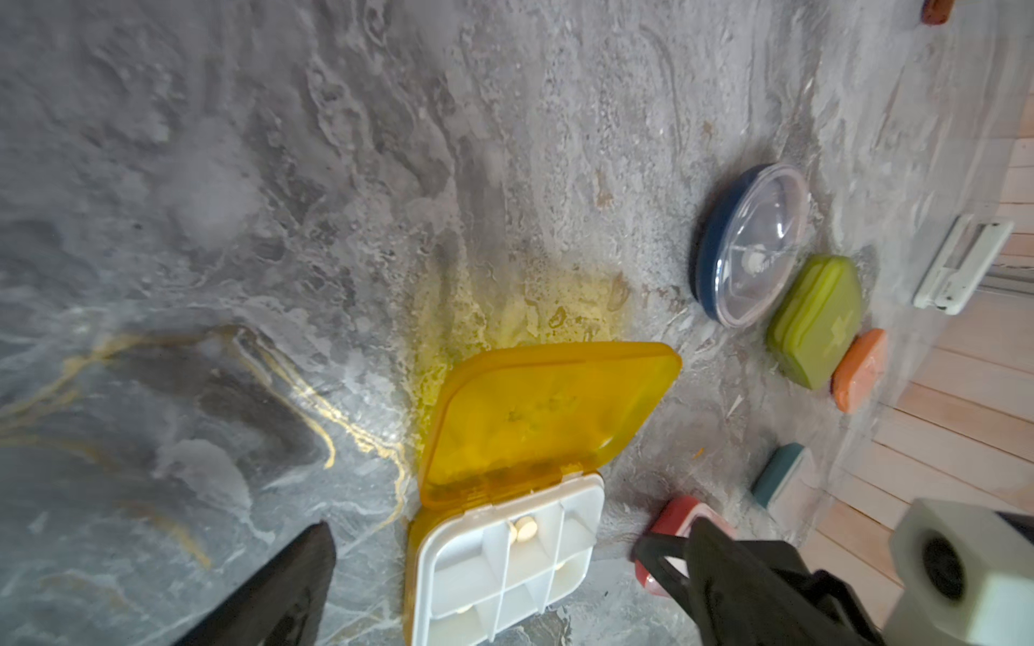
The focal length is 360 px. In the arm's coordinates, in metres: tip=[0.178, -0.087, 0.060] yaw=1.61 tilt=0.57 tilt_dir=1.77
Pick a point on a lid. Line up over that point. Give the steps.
Lid: pixel (540, 411)
Where the gripper would land: (442, 439)
Error right in the image ≈ 0.039 m
Error up in the image ≈ 0.000 m
Image right, in the arm's axes = (cos(yaw), sin(yaw)) = (cos(1.61), sin(1.61)) = (-0.039, 0.999)
Image up, in the arm's axes = (-sin(yaw), cos(yaw)) = (-0.999, -0.039)
Move = error right × image right + error up × image up = 0.039 × (-0.039, 0.999) + 0.000 × (-0.999, -0.039) = (-0.002, 0.039) m
New position = tip + move = (0.178, -0.087) + (-0.002, 0.039) = (0.176, -0.048) m
Distance to move = √((-0.002)² + 0.039²) = 0.039 m
Already lined up (within 0.02 m)? 0.039 ≥ 0.02, so no
